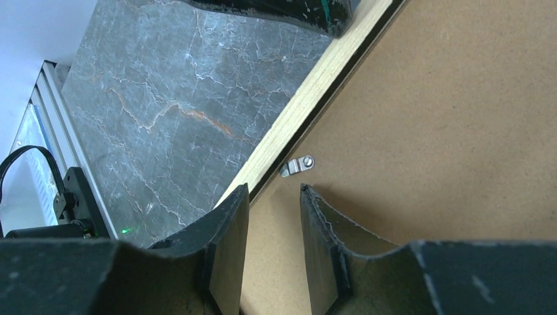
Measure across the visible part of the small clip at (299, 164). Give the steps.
Actual size ~ 2.1 cm
Opposite edges: (279, 171), (314, 160)
Apparent size = sqrt((314 - 279)**2 + (171 - 160)**2) = 37 px
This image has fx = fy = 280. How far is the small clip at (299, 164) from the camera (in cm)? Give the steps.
Depth = focal length * actual size / apparent size = 280 * 2.1 / 37 = 15.9 cm
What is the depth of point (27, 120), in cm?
44.3
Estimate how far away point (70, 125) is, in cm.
36.3
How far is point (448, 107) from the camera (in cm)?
12.1
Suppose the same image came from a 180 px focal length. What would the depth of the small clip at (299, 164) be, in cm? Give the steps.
Depth = focal length * actual size / apparent size = 180 * 2.1 / 37 = 10.2 cm
